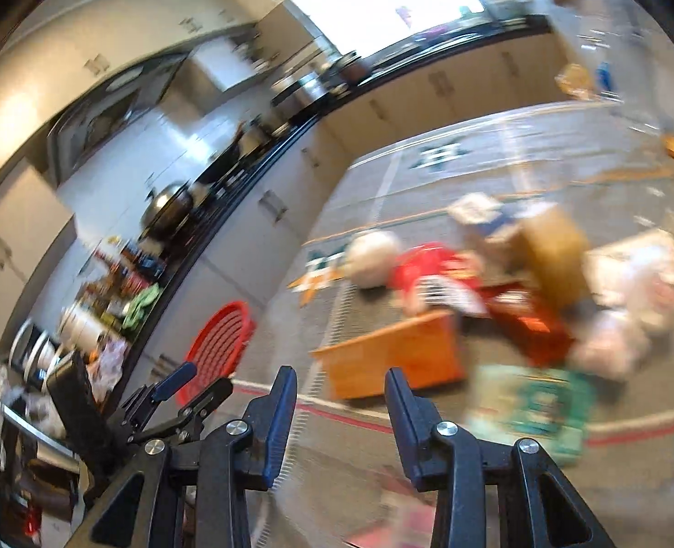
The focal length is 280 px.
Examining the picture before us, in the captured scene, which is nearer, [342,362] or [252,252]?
[342,362]

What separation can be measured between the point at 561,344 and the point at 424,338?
3.67 inches

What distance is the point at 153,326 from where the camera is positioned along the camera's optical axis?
29.05 inches

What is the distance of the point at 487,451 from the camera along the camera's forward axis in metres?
0.062

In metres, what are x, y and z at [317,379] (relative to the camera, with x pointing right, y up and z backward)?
(-0.018, -0.099, -0.251)

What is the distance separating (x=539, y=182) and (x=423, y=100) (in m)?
1.299

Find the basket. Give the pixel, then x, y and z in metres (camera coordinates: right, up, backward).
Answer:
(218, 345), at (-0.237, -0.140, -0.514)

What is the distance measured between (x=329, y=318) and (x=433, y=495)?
0.206 meters

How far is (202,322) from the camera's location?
0.876 meters

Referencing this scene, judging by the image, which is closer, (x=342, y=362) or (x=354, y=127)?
(x=342, y=362)

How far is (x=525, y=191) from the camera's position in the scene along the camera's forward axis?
0.246 m

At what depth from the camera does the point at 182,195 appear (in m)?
1.061

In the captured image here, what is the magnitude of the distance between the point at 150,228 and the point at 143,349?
0.543m

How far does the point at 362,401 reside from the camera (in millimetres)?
208

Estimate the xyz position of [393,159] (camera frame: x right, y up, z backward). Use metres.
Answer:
(0.104, 0.216, -0.490)

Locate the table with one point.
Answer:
[641, 488]

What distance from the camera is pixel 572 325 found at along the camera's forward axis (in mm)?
142

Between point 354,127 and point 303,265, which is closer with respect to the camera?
point 303,265

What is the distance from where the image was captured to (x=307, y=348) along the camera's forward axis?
0.943 feet
